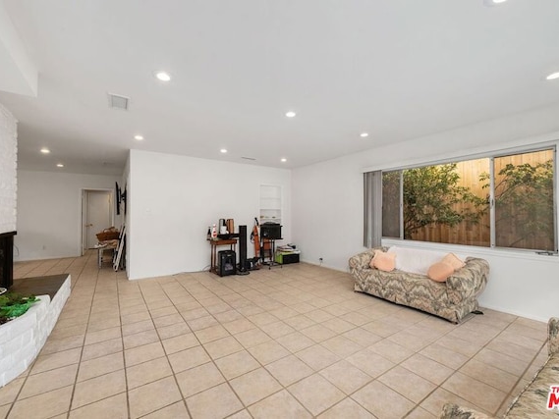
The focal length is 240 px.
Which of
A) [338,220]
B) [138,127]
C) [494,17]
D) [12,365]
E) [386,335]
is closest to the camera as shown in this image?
[494,17]

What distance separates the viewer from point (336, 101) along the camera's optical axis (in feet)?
9.16

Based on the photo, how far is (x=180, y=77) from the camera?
2.29 metres

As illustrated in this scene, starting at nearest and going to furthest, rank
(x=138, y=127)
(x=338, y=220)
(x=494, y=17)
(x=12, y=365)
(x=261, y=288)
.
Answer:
(x=494, y=17), (x=12, y=365), (x=138, y=127), (x=261, y=288), (x=338, y=220)

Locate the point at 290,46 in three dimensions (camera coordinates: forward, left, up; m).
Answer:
(1.87, -0.08, 1.28)

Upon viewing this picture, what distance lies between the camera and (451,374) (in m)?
2.04

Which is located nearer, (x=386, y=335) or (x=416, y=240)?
(x=386, y=335)

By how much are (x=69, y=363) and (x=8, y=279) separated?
6.52 ft

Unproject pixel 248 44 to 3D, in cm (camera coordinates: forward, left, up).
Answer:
(185, 24, 127)

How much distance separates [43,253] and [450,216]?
10239 mm

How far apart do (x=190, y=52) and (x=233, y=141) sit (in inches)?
96.7

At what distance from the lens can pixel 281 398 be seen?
1763 millimetres

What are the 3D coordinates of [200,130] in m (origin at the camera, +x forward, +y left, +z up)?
(3.77, 1.24, 1.25)

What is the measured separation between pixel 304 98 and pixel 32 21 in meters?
2.24

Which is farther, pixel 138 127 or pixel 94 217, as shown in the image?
pixel 94 217

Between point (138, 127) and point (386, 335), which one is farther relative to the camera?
point (138, 127)

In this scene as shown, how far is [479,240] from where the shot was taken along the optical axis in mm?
3619

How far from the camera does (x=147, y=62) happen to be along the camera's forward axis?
2.07 m

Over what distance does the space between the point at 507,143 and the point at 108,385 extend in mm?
5142

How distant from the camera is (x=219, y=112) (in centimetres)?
311

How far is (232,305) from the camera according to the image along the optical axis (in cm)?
353

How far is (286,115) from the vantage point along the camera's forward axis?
10.5ft

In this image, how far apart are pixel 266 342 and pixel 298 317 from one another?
0.72 meters
